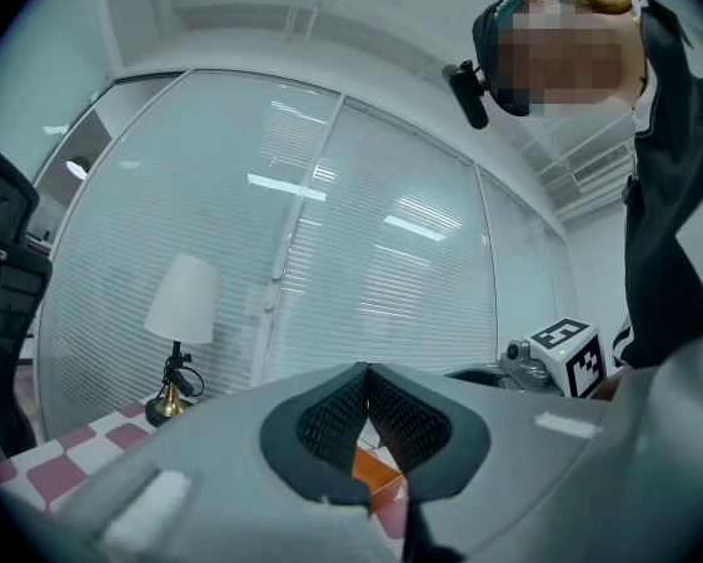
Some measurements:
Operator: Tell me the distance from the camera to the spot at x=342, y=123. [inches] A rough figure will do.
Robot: 32 inches, roughly.
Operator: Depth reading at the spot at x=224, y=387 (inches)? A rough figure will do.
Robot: Close to 19 inches.
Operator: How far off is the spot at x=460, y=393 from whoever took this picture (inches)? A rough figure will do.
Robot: Maybe 3 inches.
